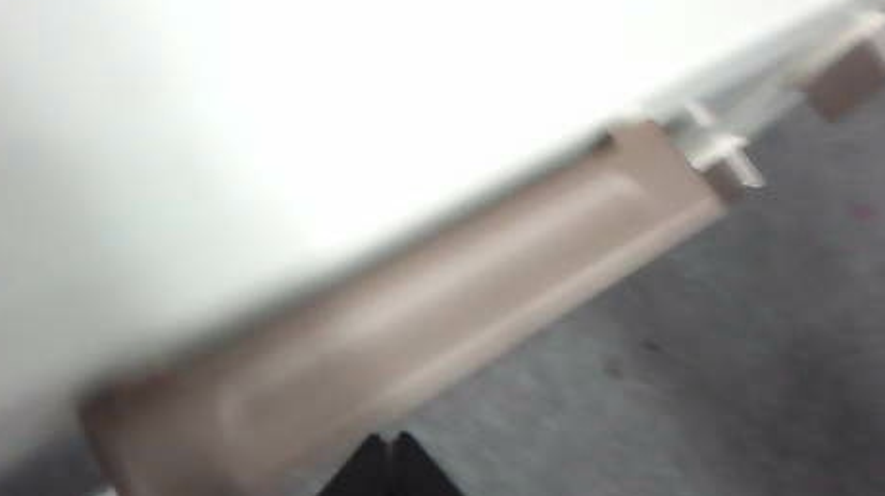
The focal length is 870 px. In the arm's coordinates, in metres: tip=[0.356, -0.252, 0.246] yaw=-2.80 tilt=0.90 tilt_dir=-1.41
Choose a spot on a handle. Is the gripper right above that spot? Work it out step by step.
Handle: pixel (416, 316)
Where the gripper would land: (381, 478)
Error right in the image ≈ 0.009 m
Error up in the image ≈ 0.034 m
Image right, in the arm's axes = (cos(yaw), sin(yaw)) = (cos(-2.80), sin(-2.80)) = (-0.942, -0.335)
Image up, in the arm's axes = (-sin(yaw), cos(yaw)) = (0.335, -0.942)
Move = error right × image right + error up × image up = 0.009 × (-0.942, -0.335) + 0.034 × (0.335, -0.942) = (0.003, -0.035) m
Goal = tip + move = (0.356, -0.252) + (0.003, -0.035) = (0.359, -0.287) m
Length of the move = √(0.003² + (-0.035)²) = 0.035 m
Lined up (within 0.02 m)? 0.035 ≥ 0.02, so no
